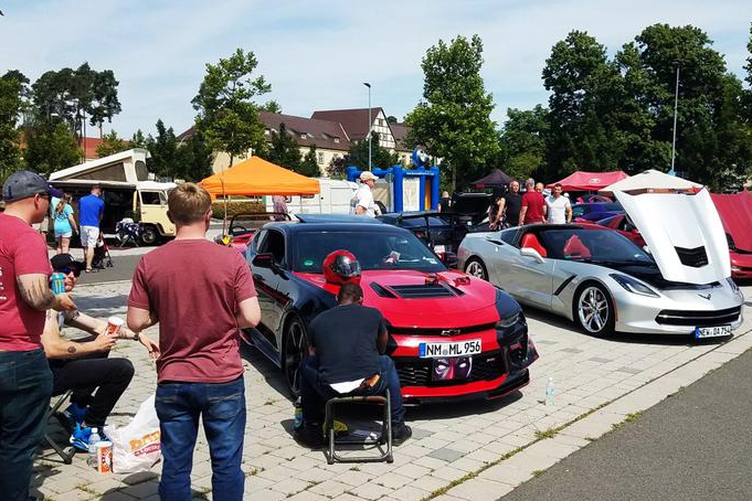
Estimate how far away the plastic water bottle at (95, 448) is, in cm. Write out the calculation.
Opposite edges: (97, 427), (97, 470)
Actual size ≈ 28.1 cm
Size in pixels = 470 − 427 = 43 px
Focal length ≈ 710 px
Distance = focal length × actual size ÷ size in pixels = 710 × 28.1 ÷ 43 = 464.0 cm
